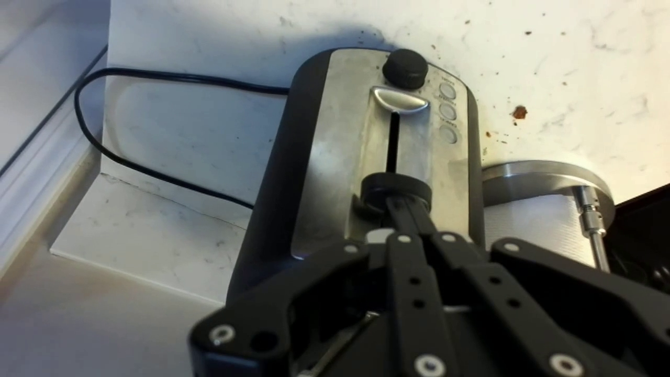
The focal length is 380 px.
Q1. If paint floods the photo upward from the bottom, does the black dial stay clear of it longer than the black lever?
A1. Yes

Q2. If the image is read out row by row starting from the top, is the black dial reached after the black lever?
A2. No

